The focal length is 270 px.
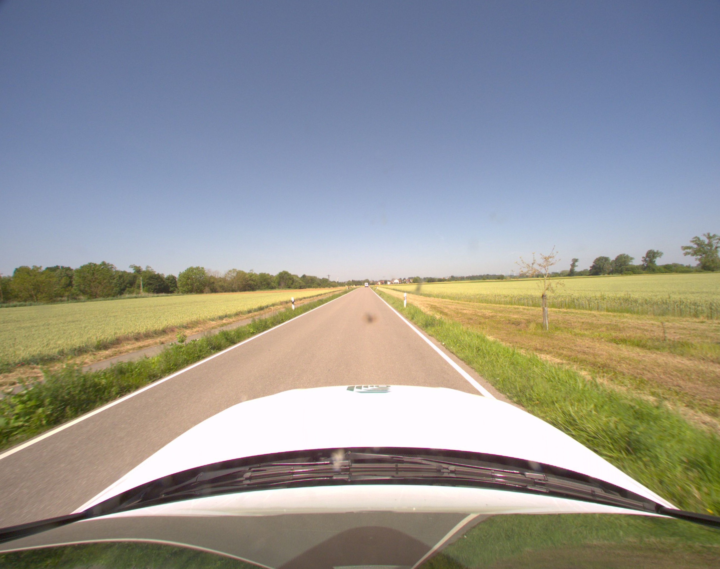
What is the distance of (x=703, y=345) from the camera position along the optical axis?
23.2 feet

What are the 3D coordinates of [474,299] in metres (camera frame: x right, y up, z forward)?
(10.59, -1.55, 26.14)

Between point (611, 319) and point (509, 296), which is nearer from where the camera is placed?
point (611, 319)

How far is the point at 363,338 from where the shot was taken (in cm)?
768

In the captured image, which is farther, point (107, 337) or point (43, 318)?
point (43, 318)

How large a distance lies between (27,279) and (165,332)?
108718mm

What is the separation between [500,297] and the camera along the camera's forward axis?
2324 centimetres

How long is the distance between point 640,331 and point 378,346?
1030 cm

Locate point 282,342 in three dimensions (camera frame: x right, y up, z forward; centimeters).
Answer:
(-240, -170, 782)

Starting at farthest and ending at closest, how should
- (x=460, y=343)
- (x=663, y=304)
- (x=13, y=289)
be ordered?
(x=13, y=289)
(x=663, y=304)
(x=460, y=343)

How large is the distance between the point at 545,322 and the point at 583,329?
1.28 metres

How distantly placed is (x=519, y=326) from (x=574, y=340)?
3.46 meters

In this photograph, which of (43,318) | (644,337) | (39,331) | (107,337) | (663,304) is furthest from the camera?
(43,318)

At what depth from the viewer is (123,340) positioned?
10532 millimetres

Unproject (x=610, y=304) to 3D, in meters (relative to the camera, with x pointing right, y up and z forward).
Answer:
(14.23, -1.22, 15.62)

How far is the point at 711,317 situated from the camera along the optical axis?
11.9 m

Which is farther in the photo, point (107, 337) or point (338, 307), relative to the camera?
point (338, 307)

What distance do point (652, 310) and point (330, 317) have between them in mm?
16438

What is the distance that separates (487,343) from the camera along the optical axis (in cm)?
597

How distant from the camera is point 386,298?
28.1 metres

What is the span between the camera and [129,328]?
13.1 m

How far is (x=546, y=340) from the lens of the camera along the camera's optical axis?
9063 millimetres

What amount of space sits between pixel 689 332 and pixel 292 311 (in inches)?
658
